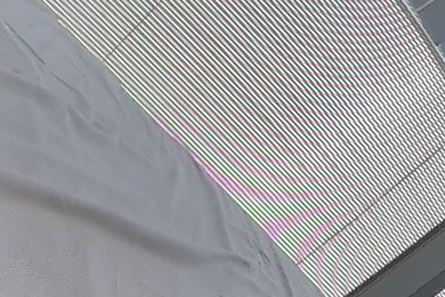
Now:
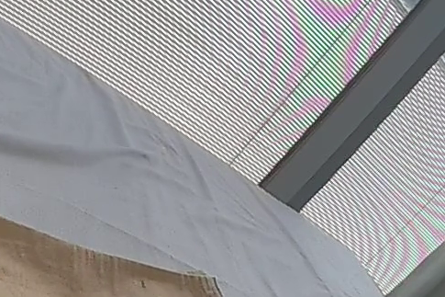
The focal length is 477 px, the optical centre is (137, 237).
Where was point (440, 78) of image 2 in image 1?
out of view
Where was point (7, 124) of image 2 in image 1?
[127, 208]
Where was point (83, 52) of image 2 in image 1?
[190, 141]
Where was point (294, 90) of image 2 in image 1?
[388, 219]
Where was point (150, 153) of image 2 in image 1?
[247, 261]
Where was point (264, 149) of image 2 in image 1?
[346, 272]
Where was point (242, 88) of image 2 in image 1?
[337, 208]
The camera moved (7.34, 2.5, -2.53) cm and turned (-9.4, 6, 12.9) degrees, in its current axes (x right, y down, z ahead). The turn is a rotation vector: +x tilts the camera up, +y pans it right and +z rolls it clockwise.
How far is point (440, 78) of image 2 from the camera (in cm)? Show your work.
In image 1: out of view, so can't triangulate
Depth ≈ 130.8 cm
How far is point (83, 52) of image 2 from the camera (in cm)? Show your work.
In image 1: (190, 141)
Lens distortion: too large to triangulate
Depth ≈ 118.9 cm
